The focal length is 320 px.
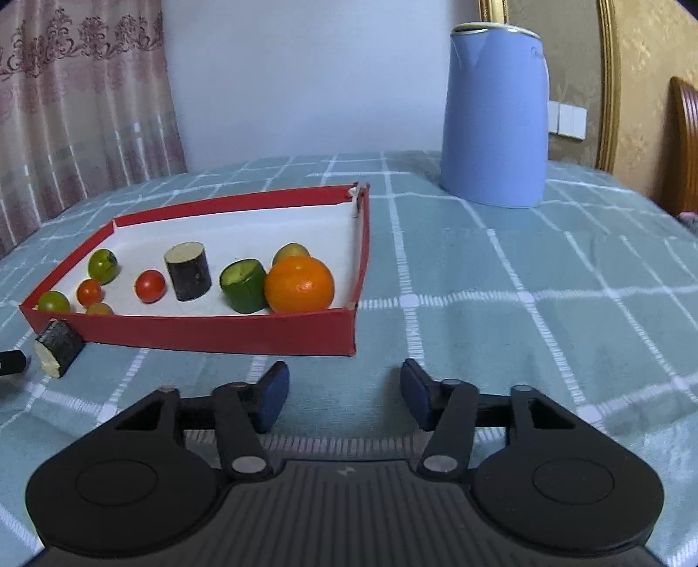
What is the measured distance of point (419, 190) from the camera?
40.4 centimetres

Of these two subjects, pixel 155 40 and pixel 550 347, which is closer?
pixel 550 347

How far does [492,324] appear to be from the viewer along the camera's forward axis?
19.0cm

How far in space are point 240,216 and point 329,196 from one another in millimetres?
97

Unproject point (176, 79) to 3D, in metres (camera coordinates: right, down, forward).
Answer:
(-0.711, -0.884, 1.033)

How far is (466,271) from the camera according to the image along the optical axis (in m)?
0.24

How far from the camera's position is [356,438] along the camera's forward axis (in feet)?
0.45

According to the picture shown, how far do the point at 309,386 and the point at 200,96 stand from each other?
1340 millimetres

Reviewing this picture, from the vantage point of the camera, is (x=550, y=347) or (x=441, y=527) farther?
(x=550, y=347)

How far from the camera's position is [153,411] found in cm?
7.7

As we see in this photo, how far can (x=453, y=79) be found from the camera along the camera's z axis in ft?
1.07

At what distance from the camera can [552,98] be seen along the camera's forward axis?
24.62 inches

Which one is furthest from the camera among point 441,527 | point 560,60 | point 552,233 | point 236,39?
point 236,39

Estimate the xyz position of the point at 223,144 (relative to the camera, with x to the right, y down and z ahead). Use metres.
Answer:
(-0.488, -0.581, 1.160)

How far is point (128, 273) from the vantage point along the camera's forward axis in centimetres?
27.8

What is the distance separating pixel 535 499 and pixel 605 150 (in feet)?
3.27

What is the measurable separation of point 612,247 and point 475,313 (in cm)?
21.2

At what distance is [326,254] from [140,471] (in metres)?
0.24

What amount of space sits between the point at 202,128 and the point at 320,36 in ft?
2.04

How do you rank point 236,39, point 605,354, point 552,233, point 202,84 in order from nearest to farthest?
point 605,354
point 552,233
point 236,39
point 202,84

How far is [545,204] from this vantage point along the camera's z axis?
0.35m

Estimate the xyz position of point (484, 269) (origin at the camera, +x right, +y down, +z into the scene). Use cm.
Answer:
(11.1, -1.5, 24.1)

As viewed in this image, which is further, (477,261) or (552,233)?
(552,233)
